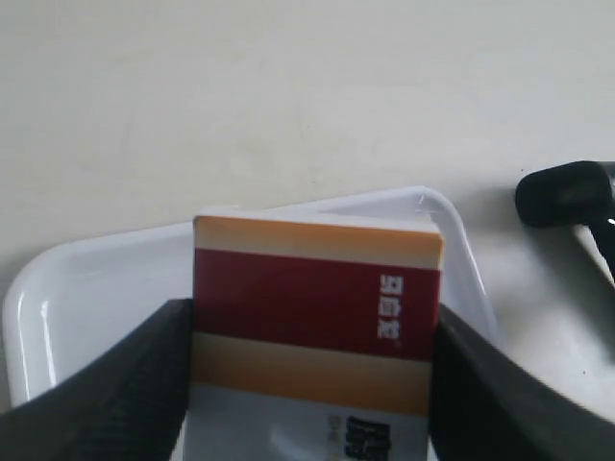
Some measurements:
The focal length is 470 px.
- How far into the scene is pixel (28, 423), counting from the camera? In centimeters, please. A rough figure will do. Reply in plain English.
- Relative to the camera, pixel (28, 423) sits at a depth of 7 centimeters.
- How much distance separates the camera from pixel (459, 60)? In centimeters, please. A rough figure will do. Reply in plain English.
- In this image, the depth of pixel (459, 60) is roughly 38 centimeters.
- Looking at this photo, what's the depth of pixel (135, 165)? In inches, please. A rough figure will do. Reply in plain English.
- From the lens, pixel (135, 165) is about 10 inches away.
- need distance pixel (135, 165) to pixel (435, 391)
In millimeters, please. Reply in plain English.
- Measured in 3D, the distance from pixel (135, 165) to pixel (435, 391) is 213 millimeters.
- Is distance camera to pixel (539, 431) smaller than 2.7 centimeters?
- Nope
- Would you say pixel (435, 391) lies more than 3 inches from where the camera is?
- Yep
